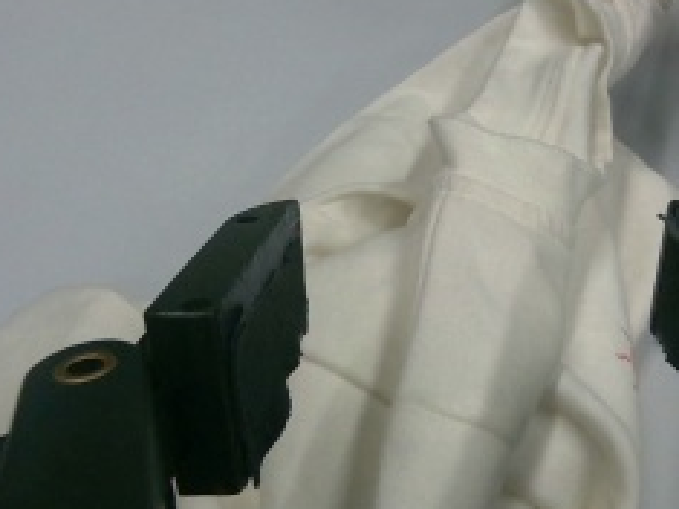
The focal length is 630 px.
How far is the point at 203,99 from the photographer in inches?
9.92

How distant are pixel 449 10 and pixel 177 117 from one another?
15.3cm

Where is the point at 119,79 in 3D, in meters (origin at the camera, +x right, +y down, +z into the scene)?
(-0.082, -0.067, 0.255)

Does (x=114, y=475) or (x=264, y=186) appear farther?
(x=264, y=186)

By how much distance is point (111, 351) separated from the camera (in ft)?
0.261

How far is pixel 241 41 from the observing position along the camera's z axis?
279mm

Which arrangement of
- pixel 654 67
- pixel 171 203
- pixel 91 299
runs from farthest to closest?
pixel 654 67, pixel 171 203, pixel 91 299

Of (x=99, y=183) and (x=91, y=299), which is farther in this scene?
(x=99, y=183)

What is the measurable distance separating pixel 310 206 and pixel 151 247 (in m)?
0.051

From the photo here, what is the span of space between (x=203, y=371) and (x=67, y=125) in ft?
0.614

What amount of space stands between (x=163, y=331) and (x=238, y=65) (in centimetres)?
21.3

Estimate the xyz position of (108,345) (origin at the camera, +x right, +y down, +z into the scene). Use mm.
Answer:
(-28, 11, 81)

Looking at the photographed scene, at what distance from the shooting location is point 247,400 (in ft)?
0.262

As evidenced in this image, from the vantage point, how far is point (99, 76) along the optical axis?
255 mm

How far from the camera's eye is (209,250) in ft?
0.299

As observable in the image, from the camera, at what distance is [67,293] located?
19.2cm

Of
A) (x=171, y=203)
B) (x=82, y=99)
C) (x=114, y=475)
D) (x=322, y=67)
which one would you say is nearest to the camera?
(x=114, y=475)

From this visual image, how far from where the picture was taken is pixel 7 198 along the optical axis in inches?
8.38

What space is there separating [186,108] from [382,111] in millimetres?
74

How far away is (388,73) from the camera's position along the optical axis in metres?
0.275

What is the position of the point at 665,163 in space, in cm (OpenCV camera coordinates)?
(14.3, -4.0, 25.7)
